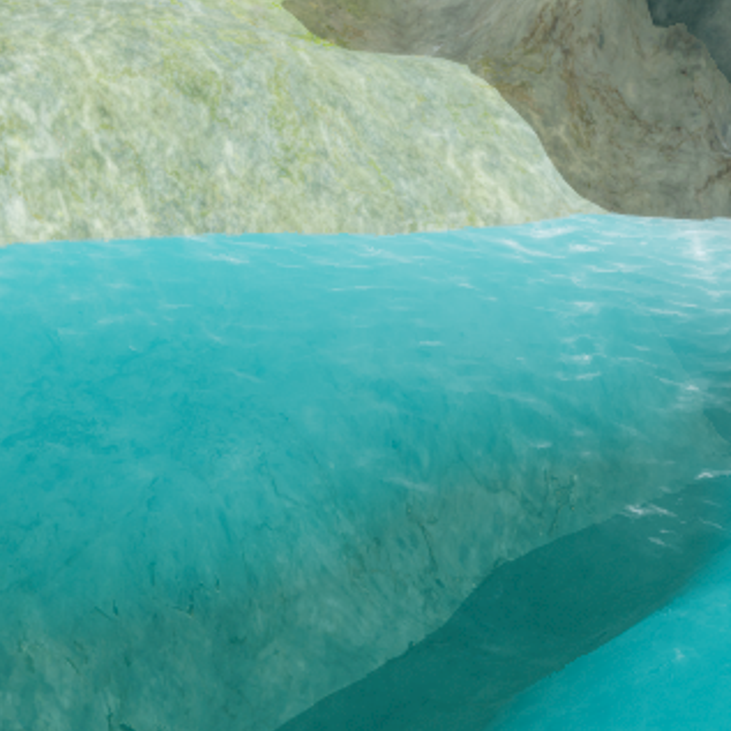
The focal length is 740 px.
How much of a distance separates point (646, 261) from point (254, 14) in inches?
609

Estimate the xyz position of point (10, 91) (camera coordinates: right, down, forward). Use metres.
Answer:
(-7.05, -5.25, 16.82)

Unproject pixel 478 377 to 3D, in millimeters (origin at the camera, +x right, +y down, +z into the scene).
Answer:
(2700, 379, 17499)

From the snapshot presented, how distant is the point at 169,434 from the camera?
13760mm

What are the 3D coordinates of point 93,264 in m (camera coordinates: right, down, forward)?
(-5.49, -1.88, 16.24)

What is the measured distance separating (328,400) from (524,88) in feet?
47.7

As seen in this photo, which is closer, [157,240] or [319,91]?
[157,240]

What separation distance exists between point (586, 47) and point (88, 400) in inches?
812

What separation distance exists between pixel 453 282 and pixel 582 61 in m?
11.9

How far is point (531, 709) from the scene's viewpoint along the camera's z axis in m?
9.44

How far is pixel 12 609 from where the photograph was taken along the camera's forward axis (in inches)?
462

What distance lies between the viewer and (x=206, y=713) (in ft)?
40.5

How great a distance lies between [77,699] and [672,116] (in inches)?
968

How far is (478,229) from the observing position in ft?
66.5

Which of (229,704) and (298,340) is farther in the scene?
(298,340)

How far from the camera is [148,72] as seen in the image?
18348 millimetres

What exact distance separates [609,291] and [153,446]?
13867mm

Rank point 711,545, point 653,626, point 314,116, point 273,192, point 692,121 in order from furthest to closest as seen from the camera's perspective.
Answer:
point 692,121
point 314,116
point 273,192
point 711,545
point 653,626

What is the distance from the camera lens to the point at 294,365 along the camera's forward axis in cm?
1597

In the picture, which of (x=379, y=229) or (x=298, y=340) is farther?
(x=379, y=229)

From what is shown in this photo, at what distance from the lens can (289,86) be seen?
19.8 m

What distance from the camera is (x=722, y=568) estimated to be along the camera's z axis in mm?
11528

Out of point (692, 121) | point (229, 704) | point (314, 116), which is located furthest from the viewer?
point (692, 121)
